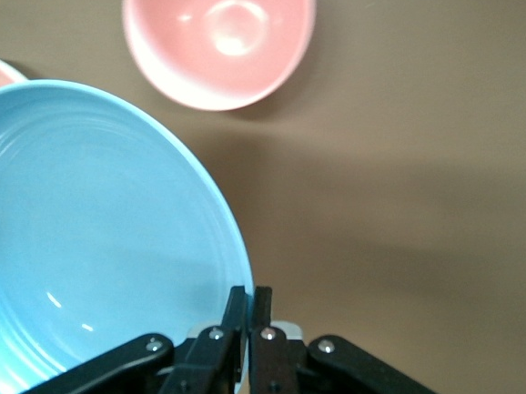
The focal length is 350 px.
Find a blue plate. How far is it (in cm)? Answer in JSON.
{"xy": [113, 245], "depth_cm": 18.4}
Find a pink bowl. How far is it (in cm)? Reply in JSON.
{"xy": [217, 31], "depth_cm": 29.3}
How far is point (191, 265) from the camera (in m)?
0.176
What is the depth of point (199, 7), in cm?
28.8
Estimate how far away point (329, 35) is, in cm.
29.1
